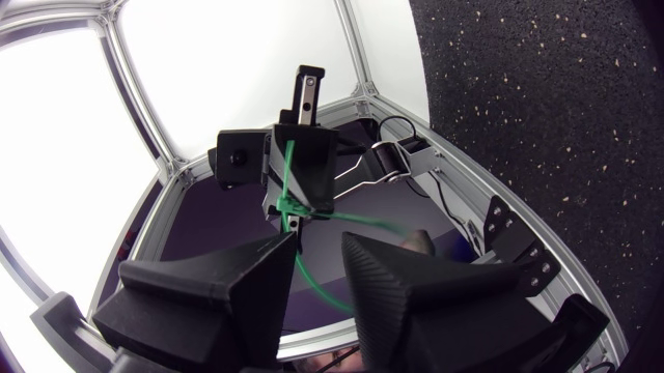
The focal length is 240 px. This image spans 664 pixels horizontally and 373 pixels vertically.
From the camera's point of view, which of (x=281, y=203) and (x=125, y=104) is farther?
(x=125, y=104)

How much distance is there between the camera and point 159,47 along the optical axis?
0.556 meters

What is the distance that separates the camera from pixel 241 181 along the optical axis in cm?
20.5

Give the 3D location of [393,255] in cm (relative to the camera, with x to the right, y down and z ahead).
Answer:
(2.2, 2.4, 6.6)

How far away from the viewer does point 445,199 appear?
52.5 cm

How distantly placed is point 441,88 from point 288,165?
14.04 inches

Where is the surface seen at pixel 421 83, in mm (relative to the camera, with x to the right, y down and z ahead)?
(213, -197, 448)

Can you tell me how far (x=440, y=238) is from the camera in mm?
1294

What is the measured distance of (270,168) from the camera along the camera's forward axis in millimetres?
184

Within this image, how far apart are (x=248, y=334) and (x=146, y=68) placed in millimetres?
886

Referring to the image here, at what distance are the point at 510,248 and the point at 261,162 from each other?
1.010 ft

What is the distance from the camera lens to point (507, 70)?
198 mm

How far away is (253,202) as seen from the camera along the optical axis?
1797 millimetres

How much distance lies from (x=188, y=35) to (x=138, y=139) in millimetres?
379

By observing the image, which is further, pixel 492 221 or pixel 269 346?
pixel 492 221

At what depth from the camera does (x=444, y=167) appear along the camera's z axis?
42.0cm

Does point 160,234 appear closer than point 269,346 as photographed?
No

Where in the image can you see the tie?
(295, 211)
